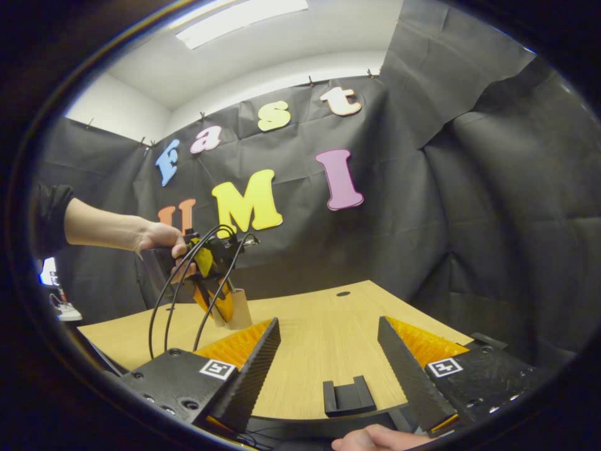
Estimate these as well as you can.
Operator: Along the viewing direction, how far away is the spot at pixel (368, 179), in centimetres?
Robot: 81.5cm.
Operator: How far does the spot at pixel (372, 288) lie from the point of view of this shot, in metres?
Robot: 0.660m.
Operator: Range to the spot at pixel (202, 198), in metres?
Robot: 1.015m.
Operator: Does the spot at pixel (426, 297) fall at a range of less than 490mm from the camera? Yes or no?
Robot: No.
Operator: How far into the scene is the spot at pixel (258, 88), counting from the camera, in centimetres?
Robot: 123.9cm.
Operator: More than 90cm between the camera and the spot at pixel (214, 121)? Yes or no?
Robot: Yes.
